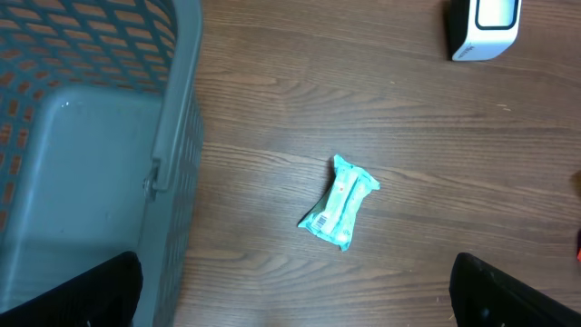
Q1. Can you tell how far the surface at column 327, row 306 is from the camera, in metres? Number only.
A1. 0.453

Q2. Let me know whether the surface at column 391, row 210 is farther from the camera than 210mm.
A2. Yes

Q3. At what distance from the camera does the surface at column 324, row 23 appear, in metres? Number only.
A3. 0.513

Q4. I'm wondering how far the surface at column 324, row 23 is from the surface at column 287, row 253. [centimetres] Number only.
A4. 39.5

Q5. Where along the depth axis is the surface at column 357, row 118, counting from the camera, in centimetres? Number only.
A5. 49.6

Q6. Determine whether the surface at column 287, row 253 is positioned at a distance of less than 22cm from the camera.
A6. No

